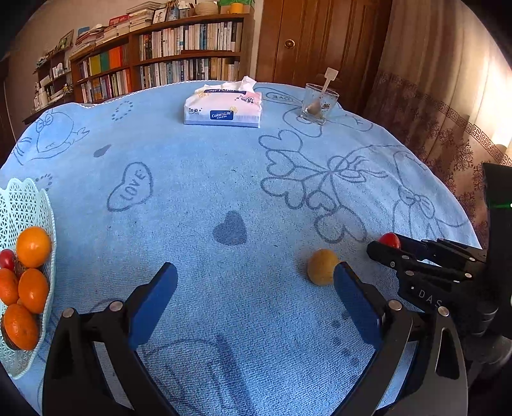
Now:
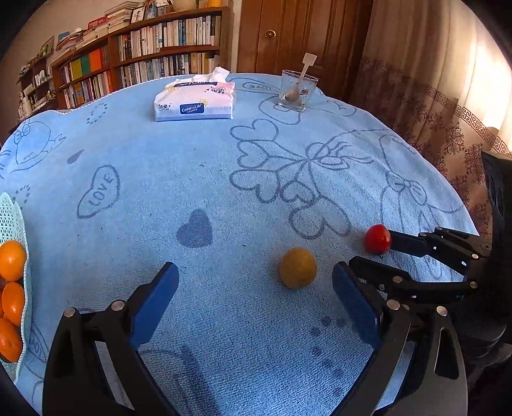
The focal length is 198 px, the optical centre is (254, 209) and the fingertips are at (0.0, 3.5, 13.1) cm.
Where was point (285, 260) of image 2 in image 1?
[311, 260]
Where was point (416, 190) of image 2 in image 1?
[425, 204]
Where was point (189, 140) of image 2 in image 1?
[219, 145]
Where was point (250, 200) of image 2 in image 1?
[280, 205]
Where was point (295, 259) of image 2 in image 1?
[320, 259]
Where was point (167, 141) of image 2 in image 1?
[197, 144]
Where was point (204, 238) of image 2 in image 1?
[239, 237]
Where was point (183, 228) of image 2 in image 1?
[219, 227]
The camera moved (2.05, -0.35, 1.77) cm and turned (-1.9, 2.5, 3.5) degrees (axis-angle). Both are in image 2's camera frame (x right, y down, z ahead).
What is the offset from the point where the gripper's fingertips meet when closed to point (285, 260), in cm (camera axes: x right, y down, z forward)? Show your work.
Match in image 1: (311, 260)
Lens distortion: too large to triangulate
Depth ≈ 12.7 cm
Right of the camera ≈ 2.1 cm
Down from the camera ≈ 3.4 cm
From the fingertips = (right, down, depth) - fingertips = (2.1, 3.4, 12.7) - (0.0, 3.5, 13.1) = (2.1, -0.1, -0.4) cm
Between the fingers? maybe
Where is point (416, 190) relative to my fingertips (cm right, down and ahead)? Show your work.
Match in image 1: (425, 204)
Lens distortion: too large to triangulate
Depth ≈ 21.2 cm
Right of the camera ≈ 23.5 cm
Down from the camera ≈ -2.8 cm
From the fingertips = (right, down, depth) - fingertips = (23.5, -2.8, 21.2) - (0.0, 3.5, 13.1) = (23.5, -6.3, 8.1) cm
Between the fingers? no
